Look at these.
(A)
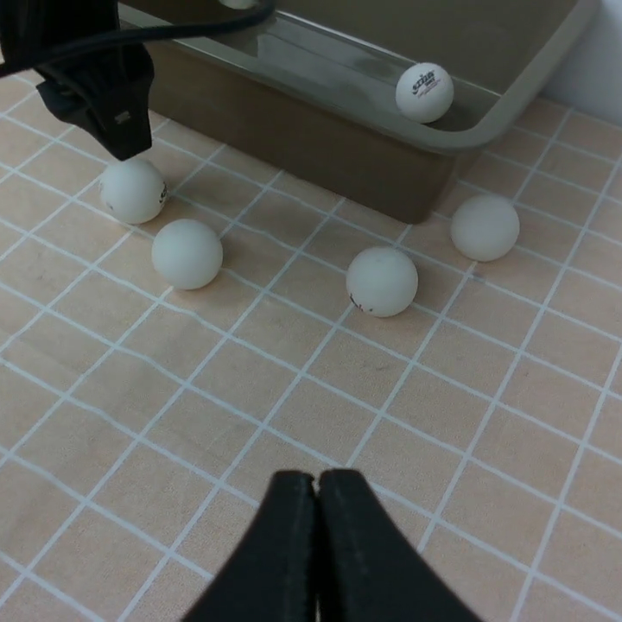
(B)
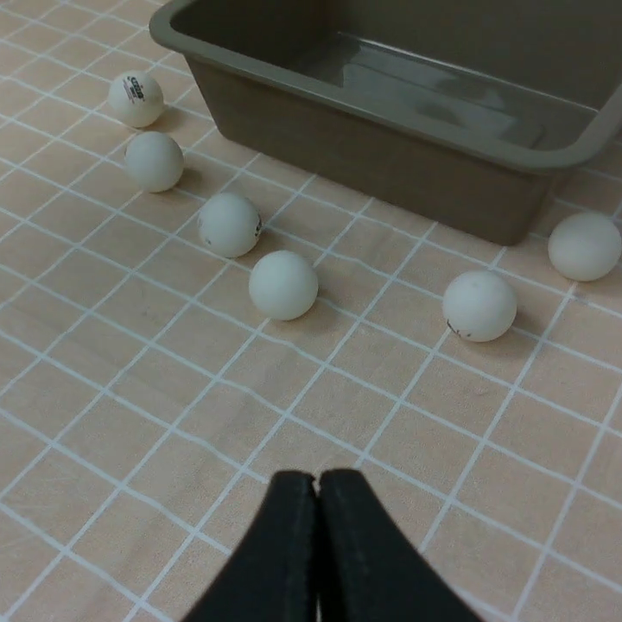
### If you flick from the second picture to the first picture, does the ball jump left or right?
right

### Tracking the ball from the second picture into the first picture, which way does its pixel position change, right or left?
right

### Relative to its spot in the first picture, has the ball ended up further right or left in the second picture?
left

